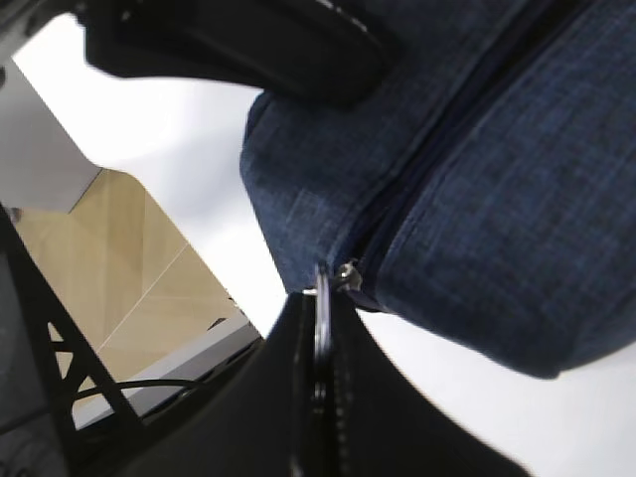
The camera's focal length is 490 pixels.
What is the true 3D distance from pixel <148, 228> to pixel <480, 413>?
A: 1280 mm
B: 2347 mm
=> A
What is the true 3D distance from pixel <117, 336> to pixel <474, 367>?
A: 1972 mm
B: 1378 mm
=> B
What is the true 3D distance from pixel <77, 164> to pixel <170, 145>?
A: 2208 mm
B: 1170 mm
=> B
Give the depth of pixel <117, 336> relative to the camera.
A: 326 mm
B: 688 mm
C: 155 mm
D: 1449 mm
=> D
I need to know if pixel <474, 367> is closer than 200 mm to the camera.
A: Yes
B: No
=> B
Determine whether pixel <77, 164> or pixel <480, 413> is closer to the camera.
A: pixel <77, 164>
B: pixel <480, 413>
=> B
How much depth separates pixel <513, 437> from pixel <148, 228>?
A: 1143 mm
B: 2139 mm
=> A
